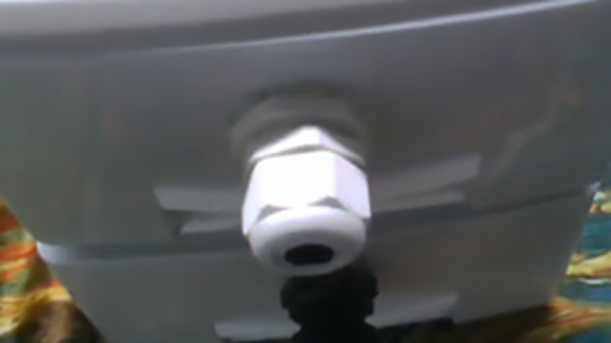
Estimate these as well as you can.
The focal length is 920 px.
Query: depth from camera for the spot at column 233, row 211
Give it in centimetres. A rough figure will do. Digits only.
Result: 25
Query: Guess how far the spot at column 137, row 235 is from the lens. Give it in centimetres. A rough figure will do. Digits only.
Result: 26
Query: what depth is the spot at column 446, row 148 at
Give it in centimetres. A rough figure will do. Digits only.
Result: 23
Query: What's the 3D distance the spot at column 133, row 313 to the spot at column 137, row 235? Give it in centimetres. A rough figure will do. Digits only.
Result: 5
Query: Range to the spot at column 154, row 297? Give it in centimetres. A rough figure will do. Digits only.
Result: 29
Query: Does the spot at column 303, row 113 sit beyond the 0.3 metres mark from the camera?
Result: No
